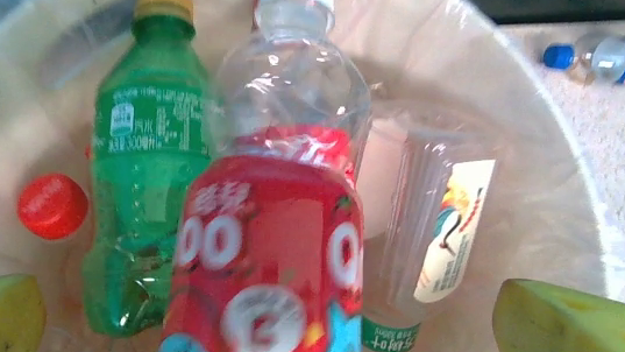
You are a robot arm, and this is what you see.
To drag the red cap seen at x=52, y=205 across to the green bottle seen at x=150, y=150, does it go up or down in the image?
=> up
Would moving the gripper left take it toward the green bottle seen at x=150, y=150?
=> yes
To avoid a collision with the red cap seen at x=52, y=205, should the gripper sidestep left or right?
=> right
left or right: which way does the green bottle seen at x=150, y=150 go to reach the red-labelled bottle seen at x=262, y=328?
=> right
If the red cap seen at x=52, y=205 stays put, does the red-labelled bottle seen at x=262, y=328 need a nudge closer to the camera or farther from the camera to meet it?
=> farther
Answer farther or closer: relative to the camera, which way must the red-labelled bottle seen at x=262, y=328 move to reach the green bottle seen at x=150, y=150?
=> farther
